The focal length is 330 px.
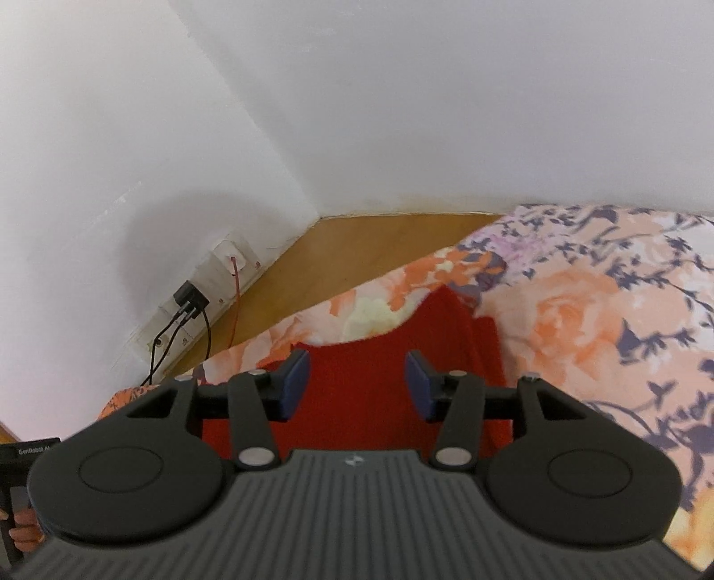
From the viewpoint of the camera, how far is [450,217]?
1.295 ft

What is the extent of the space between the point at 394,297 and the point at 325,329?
7.6cm

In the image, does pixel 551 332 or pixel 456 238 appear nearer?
pixel 551 332

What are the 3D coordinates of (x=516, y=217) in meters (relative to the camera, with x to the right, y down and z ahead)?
(0.161, -0.062, 0.302)

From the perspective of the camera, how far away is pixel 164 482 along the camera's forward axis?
4.3cm

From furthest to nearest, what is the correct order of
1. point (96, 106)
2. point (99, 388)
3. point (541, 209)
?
point (99, 388) → point (96, 106) → point (541, 209)

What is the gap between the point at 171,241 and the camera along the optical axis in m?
0.486

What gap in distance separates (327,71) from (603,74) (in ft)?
0.996

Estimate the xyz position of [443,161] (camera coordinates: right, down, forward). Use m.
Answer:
(0.099, -0.131, 0.345)

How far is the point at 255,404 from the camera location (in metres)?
0.076

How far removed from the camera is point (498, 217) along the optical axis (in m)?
0.338

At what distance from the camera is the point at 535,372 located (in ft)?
0.591

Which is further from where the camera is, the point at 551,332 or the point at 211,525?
the point at 551,332

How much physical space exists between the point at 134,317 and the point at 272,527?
1.801 ft

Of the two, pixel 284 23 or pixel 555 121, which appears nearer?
pixel 555 121

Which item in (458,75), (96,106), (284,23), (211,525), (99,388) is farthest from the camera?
(99,388)

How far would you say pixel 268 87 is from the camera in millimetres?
435

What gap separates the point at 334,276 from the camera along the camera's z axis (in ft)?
1.443

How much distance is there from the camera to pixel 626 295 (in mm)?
162

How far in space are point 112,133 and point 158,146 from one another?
88mm

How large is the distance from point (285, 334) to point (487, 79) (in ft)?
1.063

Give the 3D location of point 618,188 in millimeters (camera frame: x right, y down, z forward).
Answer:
(229, -78, 214)

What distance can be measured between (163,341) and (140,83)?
0.442m
